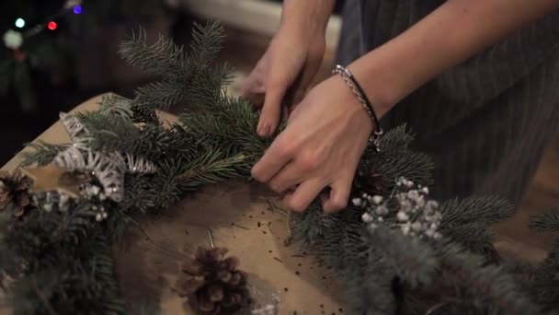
Along whichever side is longest, how long is the beaded bracelet located at (363, 102)? (Unit: inches) Use a full sentence. End to end, the beaded bracelet located at (363, 102) spans about 2.6 inches.
Distance from the white berry cluster located at (403, 210) to the beaded bracelet located at (363, 102)? (Unit: inches) Use a full sentence. The beaded bracelet located at (363, 102) and the white berry cluster located at (403, 210) are 3.2 inches apart.
Compute the depth of the fir branch located at (475, 211) in camera coordinates. (Unit: inches) Use a full sentence. Seen from the camera, the fir branch located at (475, 211) lies at a depth of 20.0 inches.
Say the depth of the beaded bracelet located at (363, 102). (Unit: inches) Use a full sentence. The beaded bracelet located at (363, 102) sits 20.3 inches from the camera.
